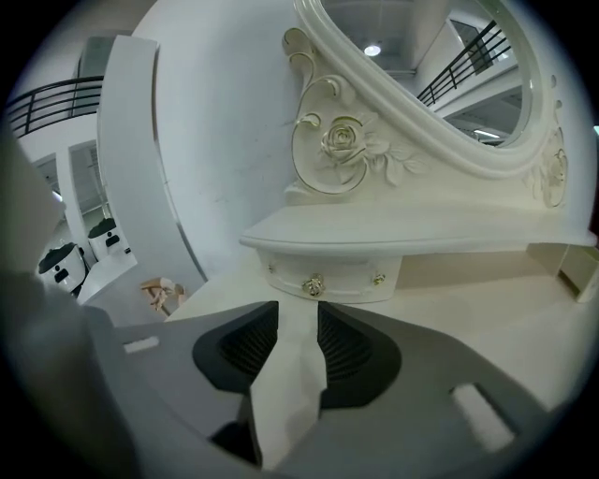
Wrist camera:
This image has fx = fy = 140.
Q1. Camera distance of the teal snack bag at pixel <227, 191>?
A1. This image doesn't seem to have a teal snack bag in it.

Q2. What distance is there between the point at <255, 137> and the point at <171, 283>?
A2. 0.551 meters.

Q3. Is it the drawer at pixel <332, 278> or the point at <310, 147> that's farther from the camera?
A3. The point at <310, 147>.

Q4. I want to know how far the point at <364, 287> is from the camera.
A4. 0.148 meters.

